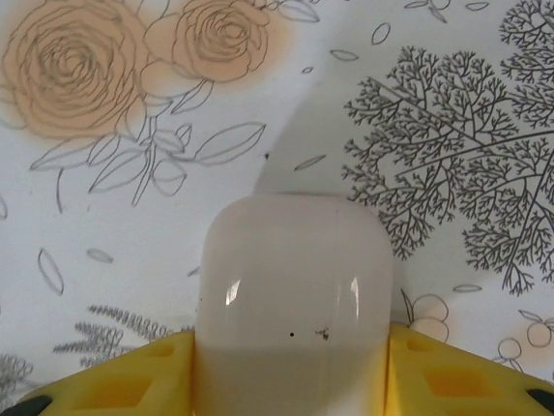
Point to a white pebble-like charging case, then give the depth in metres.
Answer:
(292, 305), 0.078 metres

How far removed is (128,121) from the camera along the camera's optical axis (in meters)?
0.104

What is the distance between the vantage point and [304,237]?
0.082m

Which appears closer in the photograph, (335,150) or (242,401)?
(242,401)

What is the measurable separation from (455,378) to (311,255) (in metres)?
0.036

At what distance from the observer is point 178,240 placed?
0.102 meters

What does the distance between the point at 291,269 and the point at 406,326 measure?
0.139ft

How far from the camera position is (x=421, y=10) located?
0.107 meters

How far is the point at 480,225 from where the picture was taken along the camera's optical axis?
0.337 ft

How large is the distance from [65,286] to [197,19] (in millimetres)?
82

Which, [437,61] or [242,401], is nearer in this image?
[242,401]

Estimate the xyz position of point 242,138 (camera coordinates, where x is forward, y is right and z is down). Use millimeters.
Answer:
(104, -10, -19)

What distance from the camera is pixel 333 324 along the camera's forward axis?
78mm

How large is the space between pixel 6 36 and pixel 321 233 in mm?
104

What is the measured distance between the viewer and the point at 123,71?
0.105 m

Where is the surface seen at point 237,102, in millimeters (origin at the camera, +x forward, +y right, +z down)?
(105, -11, -29)

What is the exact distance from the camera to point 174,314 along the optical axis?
100 mm

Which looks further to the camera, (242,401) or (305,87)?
(305,87)
